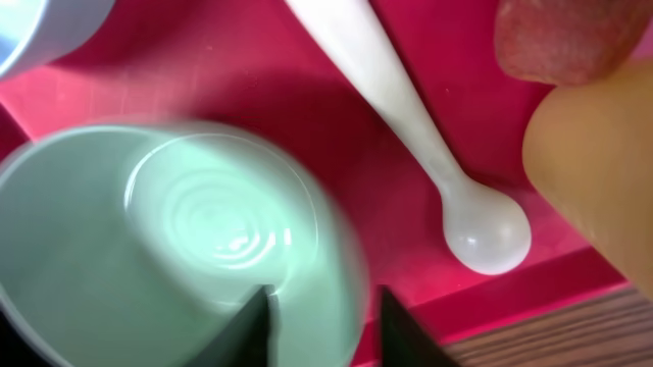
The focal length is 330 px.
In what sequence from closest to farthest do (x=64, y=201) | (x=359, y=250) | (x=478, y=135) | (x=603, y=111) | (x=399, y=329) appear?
(x=399, y=329), (x=603, y=111), (x=64, y=201), (x=478, y=135), (x=359, y=250)

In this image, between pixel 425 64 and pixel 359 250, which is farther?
pixel 359 250

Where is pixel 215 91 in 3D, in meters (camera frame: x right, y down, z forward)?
(-0.043, -0.036, 0.127)

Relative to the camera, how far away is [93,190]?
0.381 ft

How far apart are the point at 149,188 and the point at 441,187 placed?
0.12m

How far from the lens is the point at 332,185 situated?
141 mm

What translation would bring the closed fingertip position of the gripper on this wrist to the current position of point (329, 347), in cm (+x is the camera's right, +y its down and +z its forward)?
(0.2, 2.8, 3.0)

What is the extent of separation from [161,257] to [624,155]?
0.513ft

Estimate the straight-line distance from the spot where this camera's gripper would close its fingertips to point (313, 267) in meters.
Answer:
0.04

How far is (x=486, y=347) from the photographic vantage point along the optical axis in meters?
0.18

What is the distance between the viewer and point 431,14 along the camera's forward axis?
11.6 cm

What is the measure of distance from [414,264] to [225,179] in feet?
0.31

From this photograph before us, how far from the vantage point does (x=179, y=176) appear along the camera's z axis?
0.12 m

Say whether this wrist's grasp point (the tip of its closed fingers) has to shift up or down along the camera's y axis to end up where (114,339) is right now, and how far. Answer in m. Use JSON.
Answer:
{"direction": "down", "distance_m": 0.023}

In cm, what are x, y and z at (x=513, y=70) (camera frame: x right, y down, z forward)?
(5.8, -3.5, 10.1)

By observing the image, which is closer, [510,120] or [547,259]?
[510,120]

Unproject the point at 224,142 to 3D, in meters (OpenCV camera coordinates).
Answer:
(-0.040, -0.017, 0.129)

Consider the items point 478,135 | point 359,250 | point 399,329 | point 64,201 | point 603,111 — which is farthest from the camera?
point 359,250

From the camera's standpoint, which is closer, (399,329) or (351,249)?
(399,329)

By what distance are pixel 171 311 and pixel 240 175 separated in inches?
2.54

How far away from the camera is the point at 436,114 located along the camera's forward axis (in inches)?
5.06

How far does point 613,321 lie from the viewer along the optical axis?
172mm

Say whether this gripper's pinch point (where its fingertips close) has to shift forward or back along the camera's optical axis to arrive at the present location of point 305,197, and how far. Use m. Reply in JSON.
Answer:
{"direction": "forward", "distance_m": 0.041}

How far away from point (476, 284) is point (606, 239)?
7.9 cm

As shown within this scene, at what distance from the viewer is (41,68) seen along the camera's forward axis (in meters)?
0.12

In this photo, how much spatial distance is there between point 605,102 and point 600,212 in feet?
0.10

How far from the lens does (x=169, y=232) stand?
13.4cm
